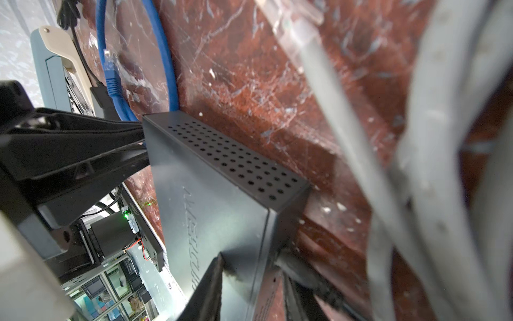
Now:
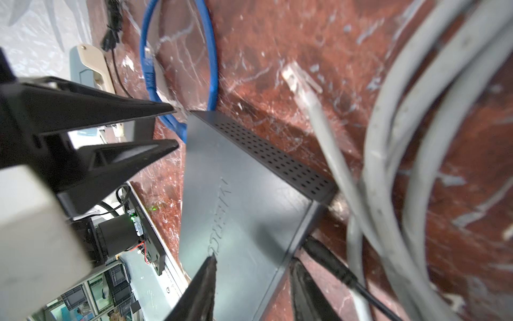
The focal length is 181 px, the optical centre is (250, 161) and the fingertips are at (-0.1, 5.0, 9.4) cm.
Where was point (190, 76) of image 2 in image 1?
[154, 44]
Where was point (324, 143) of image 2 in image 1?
[331, 109]
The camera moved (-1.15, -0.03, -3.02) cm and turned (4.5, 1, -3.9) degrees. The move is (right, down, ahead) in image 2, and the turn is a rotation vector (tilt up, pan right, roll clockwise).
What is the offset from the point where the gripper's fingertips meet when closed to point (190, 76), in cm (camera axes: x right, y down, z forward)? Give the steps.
In image 1: (154, 44)
Lens distortion: small
Without the rotation = (154, 44) rotated by (-4.5, -1, 3.9) degrees = (162, 56)
Shift in x = 162 - 190 = -28 px
Pixels from centre = 162 - 250 = -88 px
Depth = (focal length · move right - pixels from centre · move ahead) / shift = (181 · (-1.15) - (-88) · (-3.02)) / (-28) = (-208.15 - 265.76) / (-28) = -473.91 / (-28) = 16.9 cm
Right of the camera ≈ -5.5 cm
Down from the camera ≈ -7.4 cm
Offset = (right, down, depth) - fingertips = (-5.5, -7.4, 16.9) - (-0.1, 5.0, 9.4) = (-5.4, -12.4, 7.5) cm
Between the fingers? no
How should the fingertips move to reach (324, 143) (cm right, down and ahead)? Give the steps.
In image 1: (331, 109)
Lens distortion: small
Without the rotation = (331, 109) rotated by (-4.5, -1, 3.9) degrees = (329, 130)
Shift in y = 130 - 143 = -13 px
Pixels from centre = 130 - 161 = -31 px
Depth = (focal length · move down - pixels from centre · move ahead) / shift = (181 · (-0.03) - (-31) · (-3.02)) / (-13) = (-5.43 - 93.62) / (-13) = -99.05 / (-13) = 7.6 cm
Right of the camera = (x - centre x) · depth / focal length = (324 - 250) · 7.6 / 181 = 3.1 cm
Down from the camera = (y - centre y) · depth / focal length = (143 - 161) · 7.6 / 181 = -0.8 cm
Offset = (right, down, depth) - fingertips = (3.1, -0.8, 7.6) - (-0.1, 5.0, 9.4) = (3.2, -5.8, -1.8) cm
Between the fingers? no
